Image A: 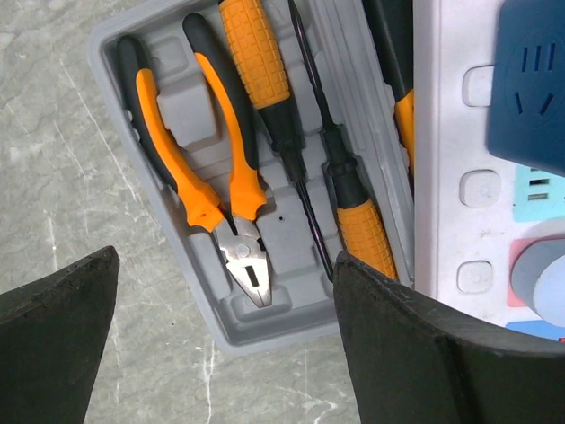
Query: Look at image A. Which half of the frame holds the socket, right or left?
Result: right
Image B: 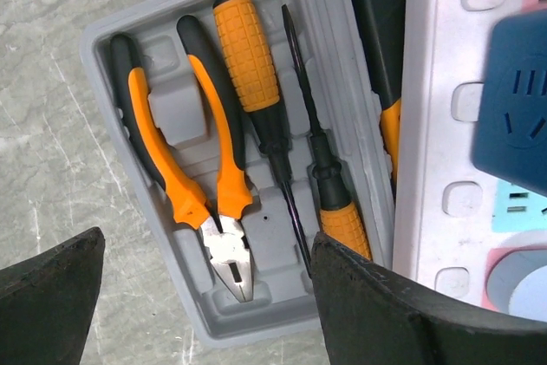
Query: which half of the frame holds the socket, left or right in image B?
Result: right
